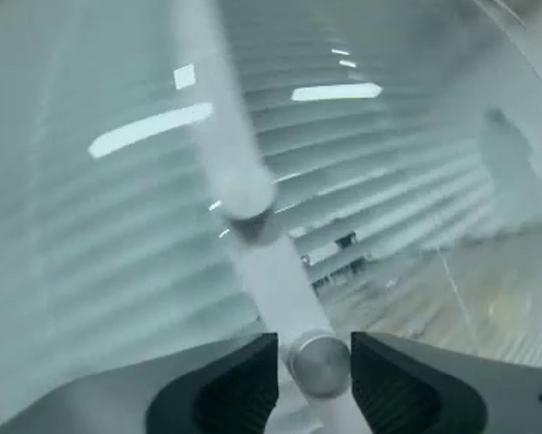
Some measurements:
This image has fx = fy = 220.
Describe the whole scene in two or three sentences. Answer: Two dark gripper fingers reach in from the bottom of a wide-angle view, with a round, silvery-grey object between their tips. Behind them is a pale, glossy surface with curved, blurry stripes and bright white reflections, crossed by a light band running from the top towards the bottom. A patch of brownish background shows at the lower right.
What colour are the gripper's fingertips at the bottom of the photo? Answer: Black
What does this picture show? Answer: It shows a close, wide-angle view of a gripper with a round metallic-looking piece between its fingers, in front of a shiny, pale, striped surface.
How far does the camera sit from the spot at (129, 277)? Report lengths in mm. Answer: 132
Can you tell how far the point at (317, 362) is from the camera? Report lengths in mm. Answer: 93
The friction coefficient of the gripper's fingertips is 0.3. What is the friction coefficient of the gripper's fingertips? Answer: 0.3
